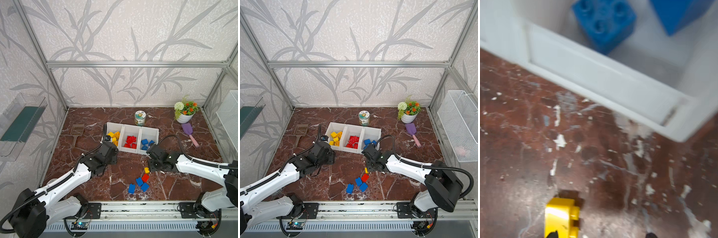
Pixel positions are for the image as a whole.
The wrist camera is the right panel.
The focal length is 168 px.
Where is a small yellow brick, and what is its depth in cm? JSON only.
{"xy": [560, 218], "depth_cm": 12.9}
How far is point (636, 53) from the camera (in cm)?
12.9
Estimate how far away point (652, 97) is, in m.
0.093
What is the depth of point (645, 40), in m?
0.128
